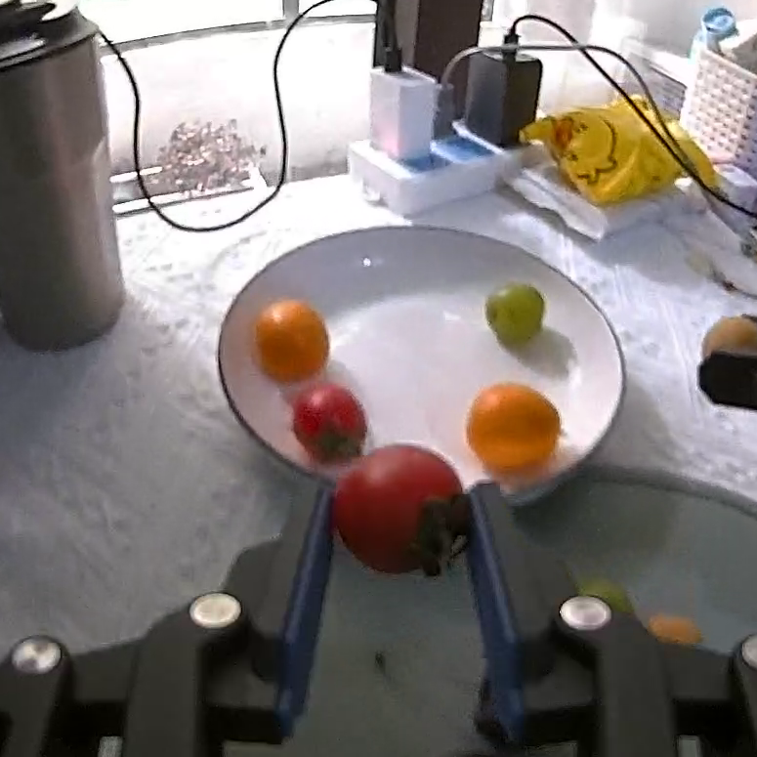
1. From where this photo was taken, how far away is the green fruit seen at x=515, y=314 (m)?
0.279 metres
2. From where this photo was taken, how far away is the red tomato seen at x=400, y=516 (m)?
0.109 metres
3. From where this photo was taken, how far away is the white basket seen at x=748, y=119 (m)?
0.399 metres
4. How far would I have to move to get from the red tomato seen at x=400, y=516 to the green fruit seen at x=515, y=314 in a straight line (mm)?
186 millimetres
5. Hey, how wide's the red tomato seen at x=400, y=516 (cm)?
2.5 centimetres
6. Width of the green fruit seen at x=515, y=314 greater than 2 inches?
Nope
